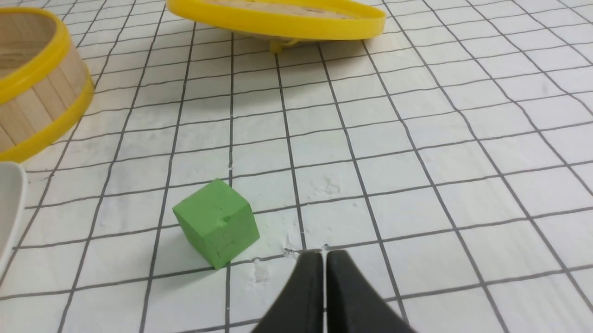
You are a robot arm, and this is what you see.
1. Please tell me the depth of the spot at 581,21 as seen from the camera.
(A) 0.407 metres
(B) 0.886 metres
A
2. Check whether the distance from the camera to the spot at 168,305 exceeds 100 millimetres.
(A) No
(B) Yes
B
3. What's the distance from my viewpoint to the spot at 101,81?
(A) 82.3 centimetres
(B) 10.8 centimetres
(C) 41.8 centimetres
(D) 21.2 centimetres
C
